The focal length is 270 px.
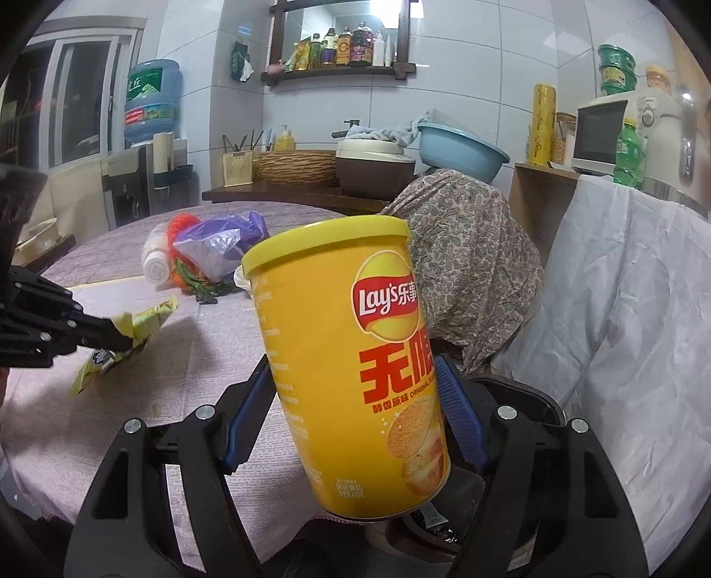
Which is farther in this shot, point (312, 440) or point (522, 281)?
point (522, 281)

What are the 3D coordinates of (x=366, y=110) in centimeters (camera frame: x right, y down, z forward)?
(4.5, -82.3, 108.3)

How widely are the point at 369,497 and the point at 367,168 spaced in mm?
812

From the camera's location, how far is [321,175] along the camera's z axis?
3.015ft

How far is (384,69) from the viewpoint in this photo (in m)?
0.91

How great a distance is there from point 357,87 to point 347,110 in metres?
0.13

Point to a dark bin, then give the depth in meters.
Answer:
(525,400), 0.375 meters

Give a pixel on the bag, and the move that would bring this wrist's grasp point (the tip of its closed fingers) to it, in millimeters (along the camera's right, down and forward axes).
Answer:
(129, 334), offset (-160, -4, 11)

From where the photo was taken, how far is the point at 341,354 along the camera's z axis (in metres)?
0.08

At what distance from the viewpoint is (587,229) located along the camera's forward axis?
40.6 centimetres

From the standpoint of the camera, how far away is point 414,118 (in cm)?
104.7

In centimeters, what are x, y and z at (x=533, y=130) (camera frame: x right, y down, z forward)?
(69.9, -62.3, 78.3)

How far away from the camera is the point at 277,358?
0.283ft

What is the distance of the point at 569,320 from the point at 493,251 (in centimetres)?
39.1

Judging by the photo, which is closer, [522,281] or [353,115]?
[522,281]

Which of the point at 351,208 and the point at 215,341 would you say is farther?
the point at 351,208

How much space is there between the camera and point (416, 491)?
82 millimetres

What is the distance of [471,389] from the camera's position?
0.09m

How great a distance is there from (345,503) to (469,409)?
58mm
